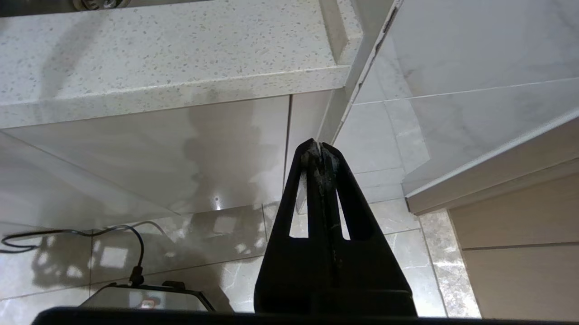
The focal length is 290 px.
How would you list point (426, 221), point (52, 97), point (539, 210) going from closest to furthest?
1. point (52, 97)
2. point (539, 210)
3. point (426, 221)

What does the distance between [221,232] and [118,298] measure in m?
0.348

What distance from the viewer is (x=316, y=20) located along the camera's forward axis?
0.284 metres

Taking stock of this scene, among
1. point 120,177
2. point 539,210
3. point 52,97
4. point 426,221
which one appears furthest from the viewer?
point 426,221

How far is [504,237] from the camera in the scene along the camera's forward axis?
89.3 centimetres

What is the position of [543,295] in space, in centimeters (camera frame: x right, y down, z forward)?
(71.7, 37.6, 82.2)

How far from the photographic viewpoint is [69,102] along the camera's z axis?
266 mm

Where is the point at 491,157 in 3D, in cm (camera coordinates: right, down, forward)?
(47.7, -1.5, 69.0)

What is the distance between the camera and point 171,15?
0.954 ft

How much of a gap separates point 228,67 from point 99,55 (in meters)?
0.125

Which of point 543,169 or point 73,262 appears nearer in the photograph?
point 543,169

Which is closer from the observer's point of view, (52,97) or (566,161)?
(52,97)

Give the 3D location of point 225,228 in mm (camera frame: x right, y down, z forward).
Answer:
(-228, 223, 1003)

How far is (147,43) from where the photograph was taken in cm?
28.1

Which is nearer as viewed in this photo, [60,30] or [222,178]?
[60,30]

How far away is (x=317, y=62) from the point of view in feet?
0.896

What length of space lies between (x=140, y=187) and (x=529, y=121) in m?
0.751

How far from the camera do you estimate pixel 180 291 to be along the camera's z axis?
0.819m

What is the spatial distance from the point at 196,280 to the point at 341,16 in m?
0.956

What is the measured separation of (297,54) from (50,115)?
0.804ft

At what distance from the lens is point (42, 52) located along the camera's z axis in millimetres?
274

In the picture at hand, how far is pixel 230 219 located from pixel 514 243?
2.936ft

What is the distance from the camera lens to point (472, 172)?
76.1 centimetres
